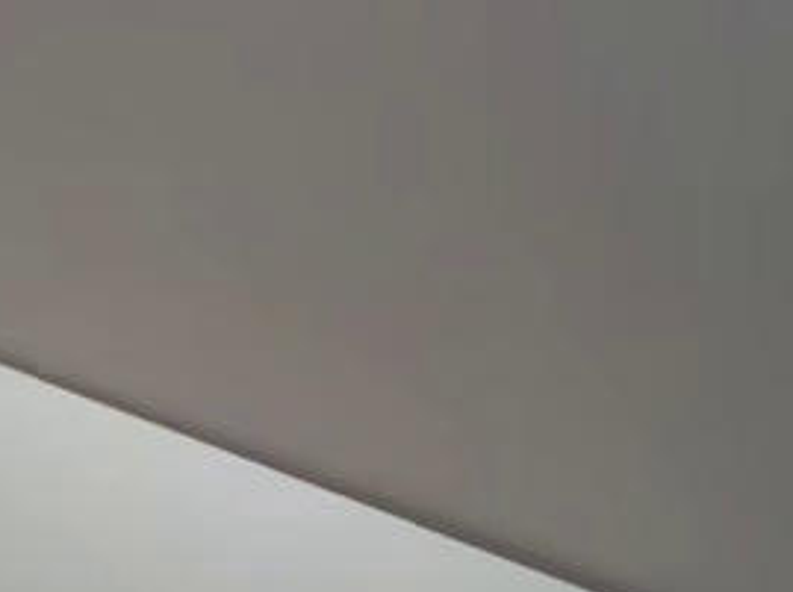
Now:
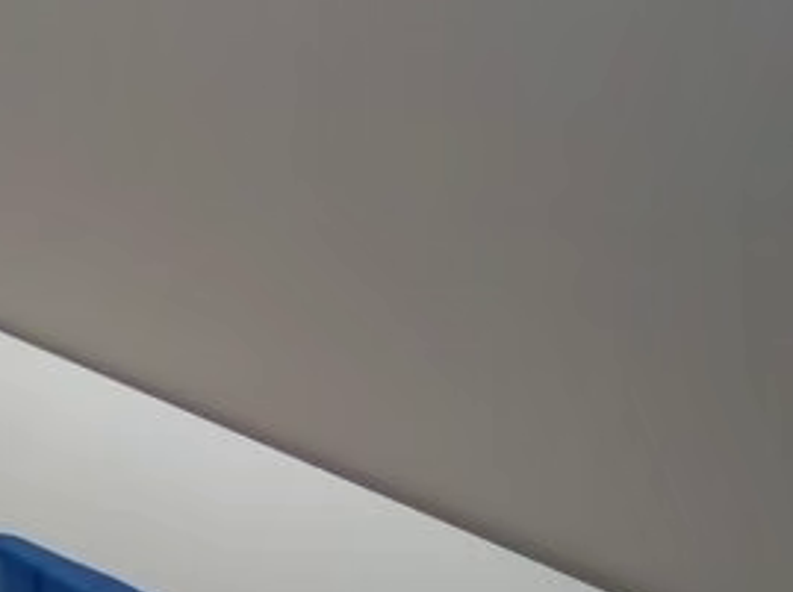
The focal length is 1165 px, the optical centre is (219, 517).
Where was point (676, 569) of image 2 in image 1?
out of view
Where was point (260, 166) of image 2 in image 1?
[318, 172]
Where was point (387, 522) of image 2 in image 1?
[500, 586]
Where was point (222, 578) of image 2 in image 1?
out of view
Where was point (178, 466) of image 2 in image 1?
[245, 534]
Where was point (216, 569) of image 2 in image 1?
out of view
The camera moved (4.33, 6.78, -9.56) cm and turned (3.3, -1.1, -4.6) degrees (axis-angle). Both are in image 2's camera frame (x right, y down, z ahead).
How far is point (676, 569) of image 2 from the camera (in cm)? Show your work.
Same point in image 1: out of view, so can't triangulate
Depth by eye ≈ 55.5 cm
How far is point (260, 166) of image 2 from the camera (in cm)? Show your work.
Same point in image 1: (318, 172)
Lens distortion: small
Corrected for the turn = (318, 172) rotated by (-3.3, 1.1, 4.6) degrees = (363, 253)
Disparity in x = 363 - 260 = 103 px
Pixels from centre = 363 - 219 = 144 px
Depth = (focal length · move right - pixels from centre · move ahead) / disparity = (1165 · 4.33 - 144 · (-9.56)) / 103 = (5044.45 - (-1376.64)) / 103 = 6421.09 / 103 = 62.3 cm
